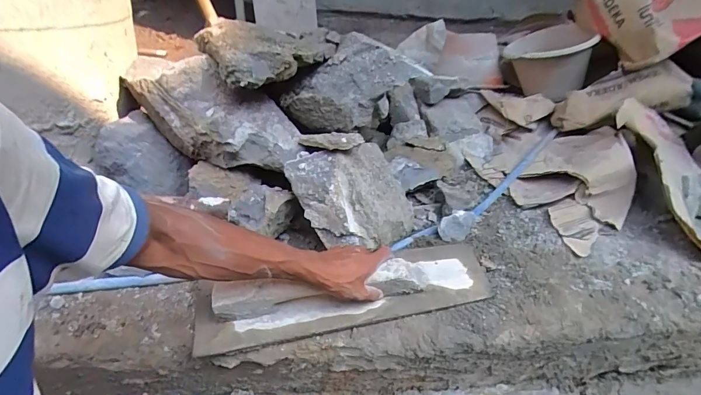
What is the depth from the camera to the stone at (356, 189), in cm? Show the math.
Edge pixels: (329, 150), (374, 247)
True span across the line of sight ≈ 20.6 cm
Apparent span = √((374 - 329)² + (247 - 150)²) = 107 px
Focal length ≈ 370 px
Distance = focal length × true span / apparent span = 370 × 20.6 / 107 = 71.2 cm
